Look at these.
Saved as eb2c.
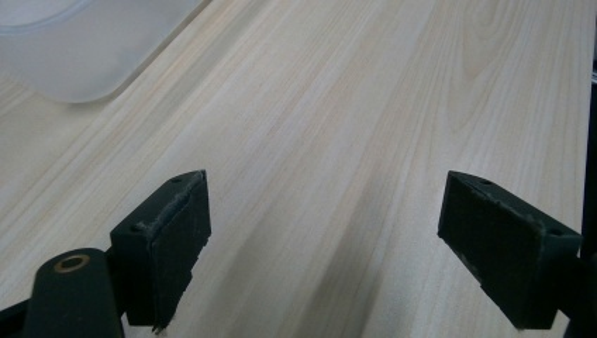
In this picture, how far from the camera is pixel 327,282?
About 12.4 cm.

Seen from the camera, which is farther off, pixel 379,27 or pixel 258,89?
Pixel 379,27.

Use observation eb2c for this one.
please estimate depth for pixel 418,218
About 13.8 cm.

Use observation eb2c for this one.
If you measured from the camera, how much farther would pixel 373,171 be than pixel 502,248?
About 7.6 cm.

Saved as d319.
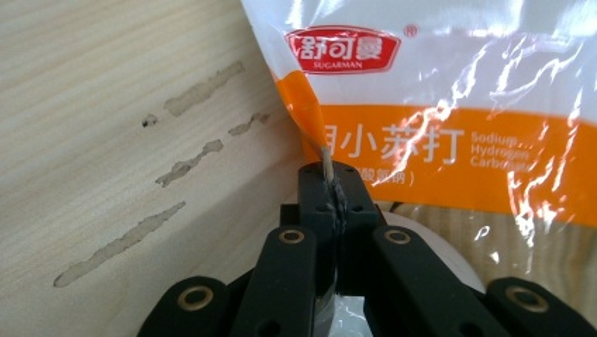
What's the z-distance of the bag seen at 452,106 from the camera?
About 13.5 cm.

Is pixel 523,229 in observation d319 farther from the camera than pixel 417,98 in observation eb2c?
No.

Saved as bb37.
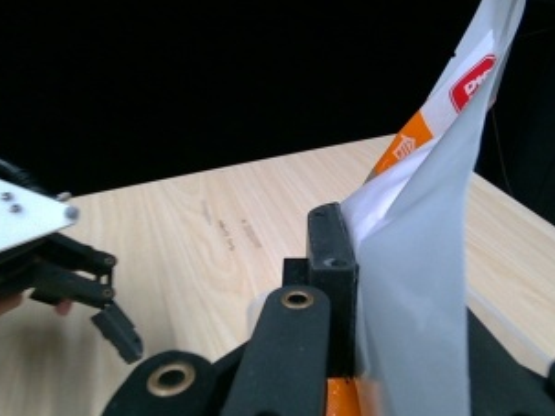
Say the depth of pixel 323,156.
About 55.3 cm.

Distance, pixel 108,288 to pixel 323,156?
About 35.5 cm.

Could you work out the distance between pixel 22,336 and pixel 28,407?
About 6.7 cm.

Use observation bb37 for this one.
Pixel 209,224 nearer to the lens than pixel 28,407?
No.

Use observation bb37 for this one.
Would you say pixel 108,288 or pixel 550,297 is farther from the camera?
Pixel 550,297.

